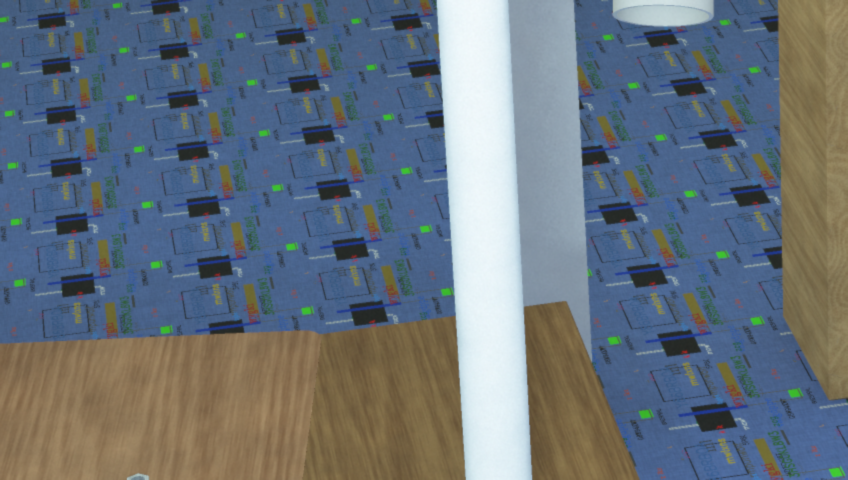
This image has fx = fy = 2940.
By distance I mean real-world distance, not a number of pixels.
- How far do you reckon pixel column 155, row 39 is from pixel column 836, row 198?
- Just about 5.3 feet.
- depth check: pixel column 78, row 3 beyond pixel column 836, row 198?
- Yep
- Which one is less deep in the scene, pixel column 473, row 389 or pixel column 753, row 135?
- Pixel column 473, row 389.
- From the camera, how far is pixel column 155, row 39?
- 15.9 feet or so.
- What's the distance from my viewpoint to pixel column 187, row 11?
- Approximately 16.2 feet.
